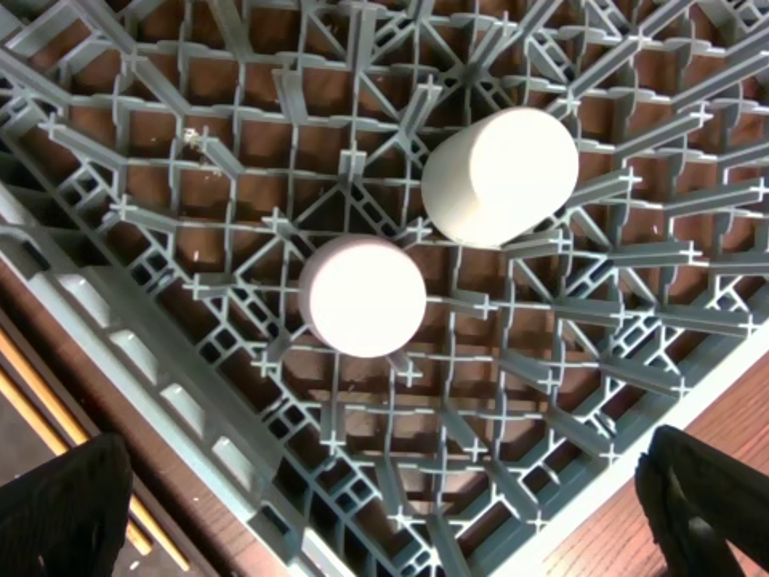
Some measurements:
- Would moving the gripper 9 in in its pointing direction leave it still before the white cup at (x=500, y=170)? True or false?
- False
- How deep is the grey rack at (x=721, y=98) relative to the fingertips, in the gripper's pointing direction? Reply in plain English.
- Roughly 12.2 in.
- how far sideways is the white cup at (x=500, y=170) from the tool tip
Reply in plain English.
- Best guess: 2.4 in right.
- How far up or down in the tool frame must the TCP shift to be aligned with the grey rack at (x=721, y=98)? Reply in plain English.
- Shift 1.6 in up.
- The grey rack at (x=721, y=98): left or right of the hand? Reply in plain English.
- It's right for the grey rack at (x=721, y=98).
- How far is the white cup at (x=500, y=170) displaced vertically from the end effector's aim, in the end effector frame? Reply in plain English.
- Estimate: 0.6 in up.
